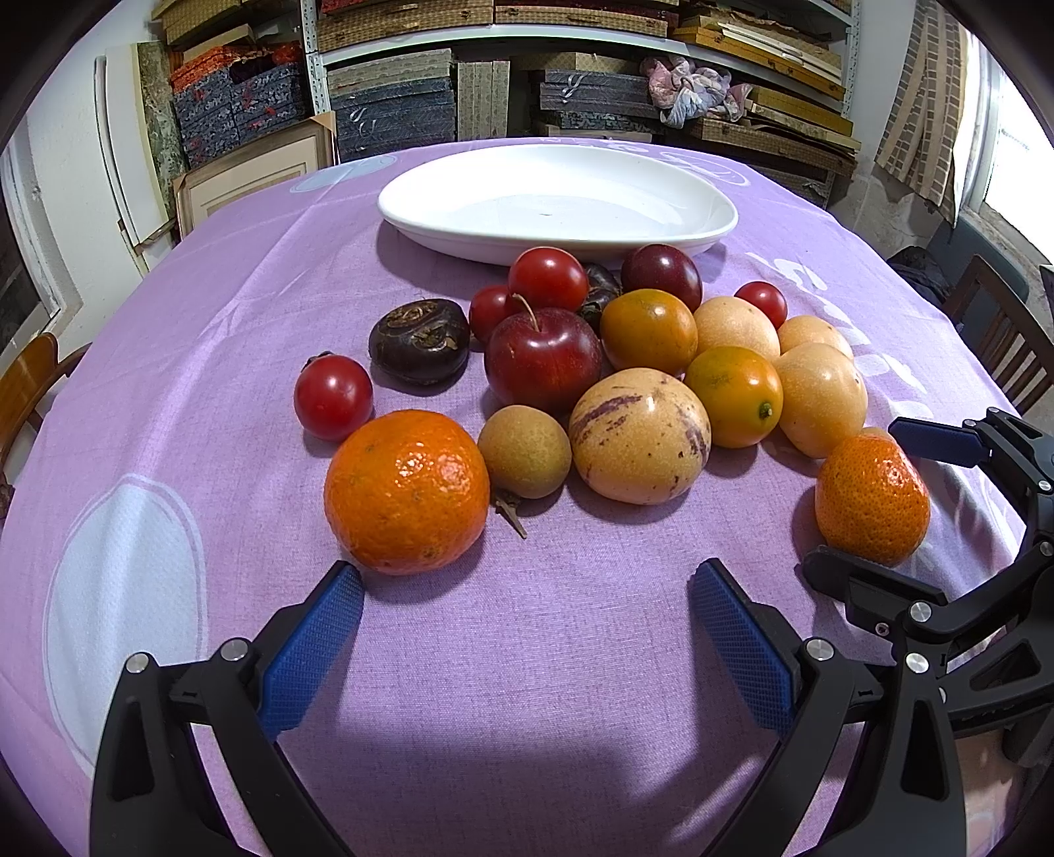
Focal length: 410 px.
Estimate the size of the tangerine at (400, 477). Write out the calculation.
Real span ≈ 4.1 cm
Edges: (377, 418), (436, 569)
Apparent span = √((436 − 377)² + (569 − 418)²) = 162 px
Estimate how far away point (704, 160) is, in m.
0.49
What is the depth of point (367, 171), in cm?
41.3
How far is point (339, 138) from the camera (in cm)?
91.4
